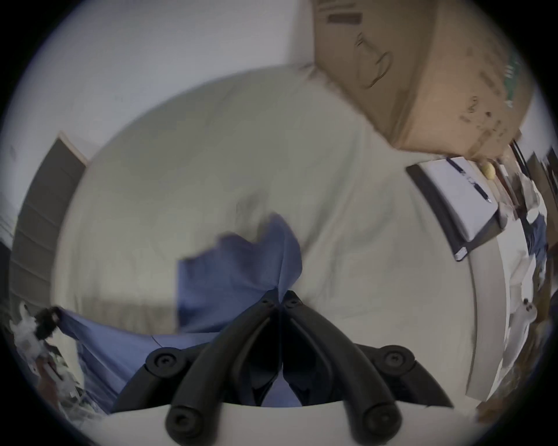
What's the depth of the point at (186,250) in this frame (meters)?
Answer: 0.18 m.
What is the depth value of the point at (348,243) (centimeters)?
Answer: 17 cm.
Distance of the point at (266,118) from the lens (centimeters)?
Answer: 27 cm.
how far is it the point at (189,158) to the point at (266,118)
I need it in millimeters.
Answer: 161 mm.
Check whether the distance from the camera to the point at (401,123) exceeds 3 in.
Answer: Yes.
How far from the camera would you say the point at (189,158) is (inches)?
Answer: 10 in.
